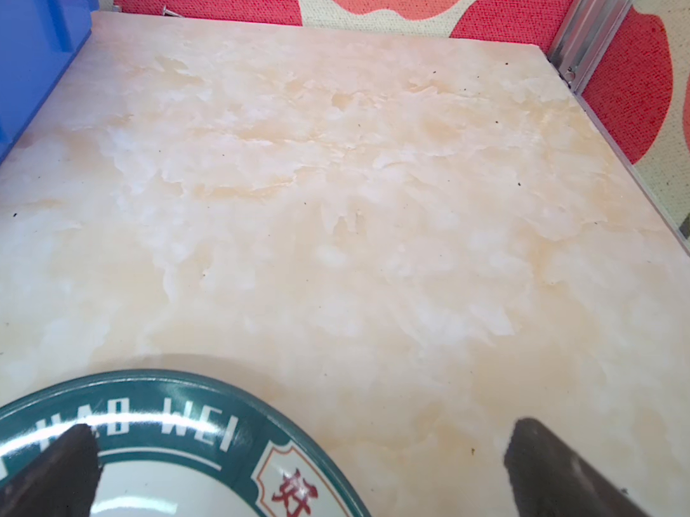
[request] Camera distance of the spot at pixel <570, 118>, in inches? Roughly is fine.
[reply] 13 in
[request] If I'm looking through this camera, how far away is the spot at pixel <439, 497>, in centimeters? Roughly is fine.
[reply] 17 cm
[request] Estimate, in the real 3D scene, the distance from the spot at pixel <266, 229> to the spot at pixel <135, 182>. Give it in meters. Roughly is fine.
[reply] 0.08 m
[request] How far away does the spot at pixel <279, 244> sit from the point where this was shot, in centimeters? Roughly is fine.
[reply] 22 cm
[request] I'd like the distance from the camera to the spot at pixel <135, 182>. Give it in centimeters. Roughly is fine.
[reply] 23 cm
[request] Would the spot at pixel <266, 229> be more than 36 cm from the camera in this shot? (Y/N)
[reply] N
